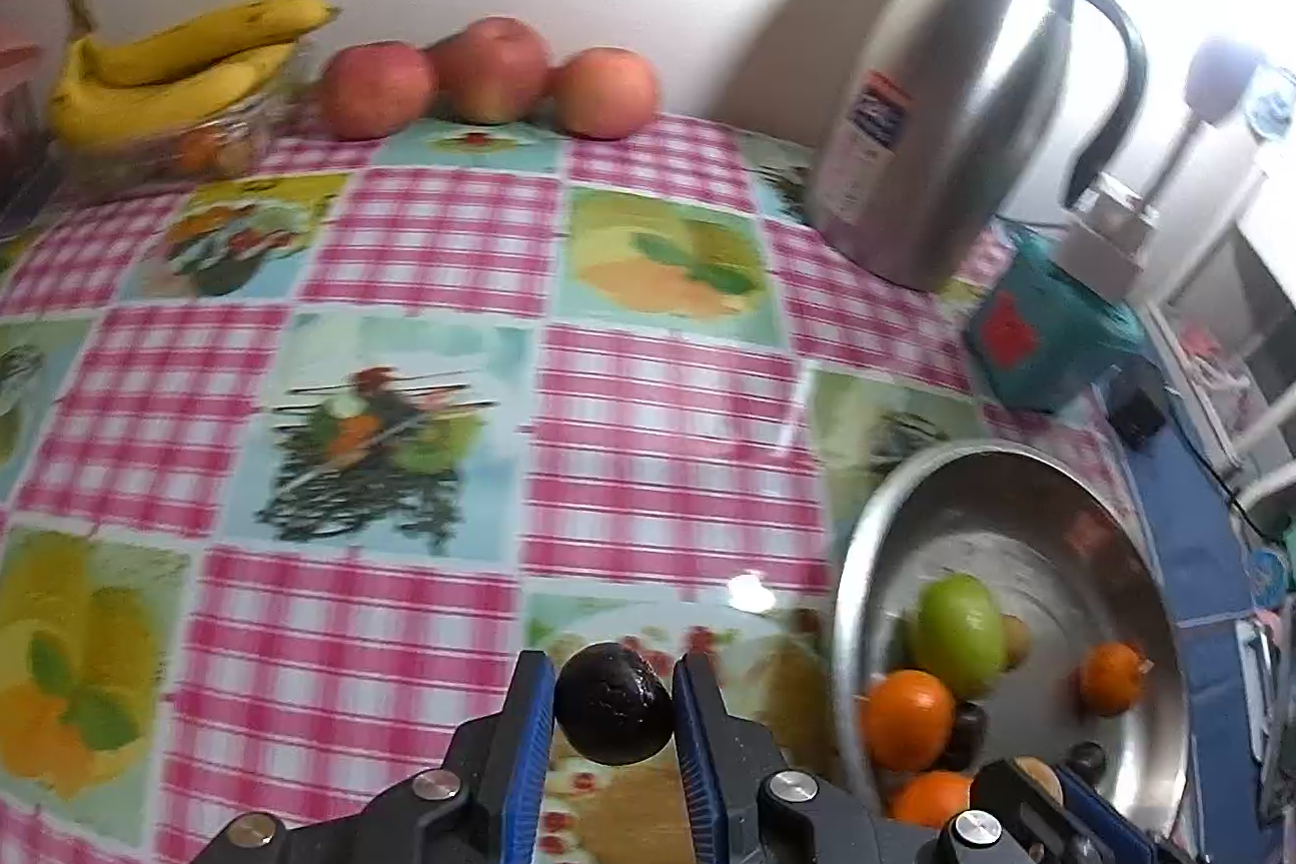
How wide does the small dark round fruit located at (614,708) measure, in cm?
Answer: 2.1 cm
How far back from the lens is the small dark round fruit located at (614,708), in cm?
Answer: 11.0 cm
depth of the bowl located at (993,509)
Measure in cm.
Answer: 25.1 cm
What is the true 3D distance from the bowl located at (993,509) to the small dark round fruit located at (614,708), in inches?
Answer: 9.2 in
